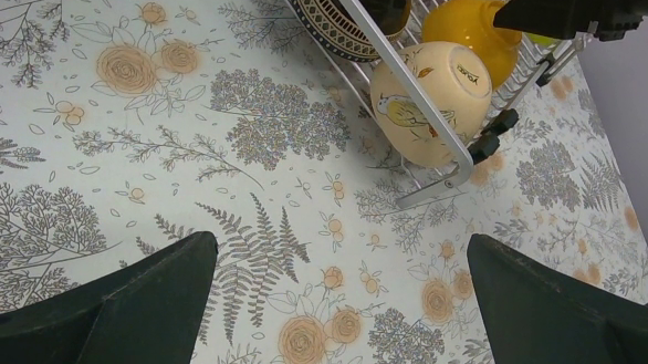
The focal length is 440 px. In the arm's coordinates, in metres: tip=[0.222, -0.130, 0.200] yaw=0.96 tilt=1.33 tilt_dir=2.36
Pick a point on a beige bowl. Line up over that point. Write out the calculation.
Beige bowl: pixel (453, 75)
Where the gripper would land: (189, 303)
Error right in the picture ~ 0.146 m
Error up in the picture ~ 0.173 m
Picture right, in the arm's axes = (cos(yaw), sin(yaw)) = (cos(0.96), sin(0.96)) = (0.574, 0.819)
Picture up, in the arm's axes = (-sin(yaw), cos(yaw)) = (-0.819, 0.574)
Move = error right * picture right + error up * picture up = 0.146 * (0.574, 0.819) + 0.173 * (-0.819, 0.574) = (-0.058, 0.219) m
New position = tip + move = (0.222, -0.130) + (-0.058, 0.219) = (0.164, 0.089) m
Length of the move = sqrt((-0.058)**2 + 0.219**2) = 0.227 m
Already lined up (within 0.02 m)? 0.227 >= 0.02, so no
